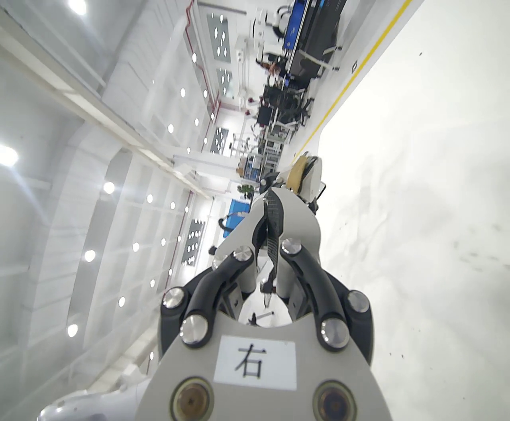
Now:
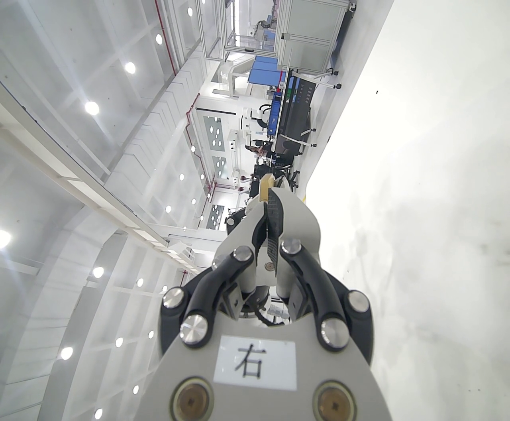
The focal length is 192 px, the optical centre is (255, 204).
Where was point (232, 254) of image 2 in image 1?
on the gripper
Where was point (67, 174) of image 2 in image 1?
[62, 87]
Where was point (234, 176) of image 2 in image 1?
[241, 96]
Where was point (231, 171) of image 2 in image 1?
[238, 89]
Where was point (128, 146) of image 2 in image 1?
[122, 52]
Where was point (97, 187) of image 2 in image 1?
[95, 101]
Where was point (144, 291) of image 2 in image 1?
[154, 206]
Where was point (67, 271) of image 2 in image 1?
[79, 187]
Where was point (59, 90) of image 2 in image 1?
out of view
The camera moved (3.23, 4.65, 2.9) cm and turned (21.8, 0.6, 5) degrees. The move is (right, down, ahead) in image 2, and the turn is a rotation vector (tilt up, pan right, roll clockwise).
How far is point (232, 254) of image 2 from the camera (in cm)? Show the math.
Match in image 1: it moves with the camera, so can't triangulate
Depth ≈ 8.4 cm
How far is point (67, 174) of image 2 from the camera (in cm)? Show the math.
Match in image 1: (62, 87)
Lens distortion: too large to triangulate
Depth ≈ 214.1 cm
